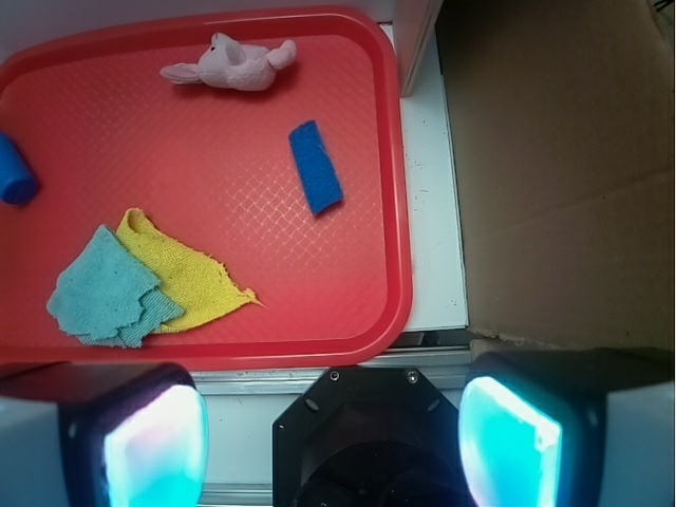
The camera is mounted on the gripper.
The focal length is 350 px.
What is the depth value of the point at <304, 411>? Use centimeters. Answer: 26.1 centimeters
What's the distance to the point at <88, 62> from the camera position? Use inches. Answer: 12.4 inches
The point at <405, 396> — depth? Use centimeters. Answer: 26.2 centimeters
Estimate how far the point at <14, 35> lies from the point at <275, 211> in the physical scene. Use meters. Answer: 0.315 meters
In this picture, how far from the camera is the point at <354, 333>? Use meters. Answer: 0.293 meters
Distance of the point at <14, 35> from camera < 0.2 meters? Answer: no
